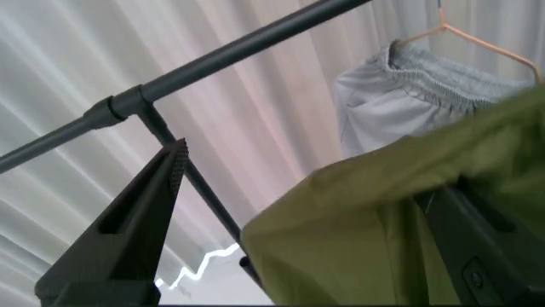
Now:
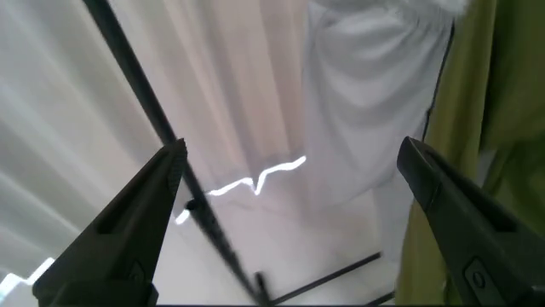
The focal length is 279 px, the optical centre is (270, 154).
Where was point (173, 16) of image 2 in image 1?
[243, 80]
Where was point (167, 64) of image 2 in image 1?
[241, 118]
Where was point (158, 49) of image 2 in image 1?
[233, 107]
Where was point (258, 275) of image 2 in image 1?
out of view
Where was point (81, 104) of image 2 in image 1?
hidden
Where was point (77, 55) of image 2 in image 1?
[174, 121]
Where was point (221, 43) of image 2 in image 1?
[286, 96]
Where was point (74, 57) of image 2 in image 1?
[171, 123]
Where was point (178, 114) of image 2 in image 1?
[253, 159]
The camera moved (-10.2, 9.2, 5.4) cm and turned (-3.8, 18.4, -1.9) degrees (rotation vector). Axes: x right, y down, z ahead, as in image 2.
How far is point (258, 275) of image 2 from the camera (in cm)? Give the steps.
In image 1: out of view, so can't triangulate
Depth: about 111.8 cm
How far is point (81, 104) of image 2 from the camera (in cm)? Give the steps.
In image 1: hidden, so can't triangulate
Depth: about 95.2 cm
